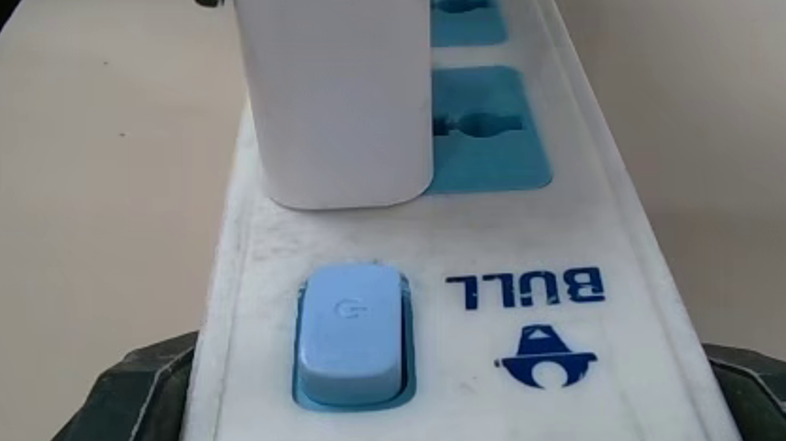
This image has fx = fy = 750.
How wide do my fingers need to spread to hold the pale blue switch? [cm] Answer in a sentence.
In reality, the pale blue switch is 1.1 centimetres wide.
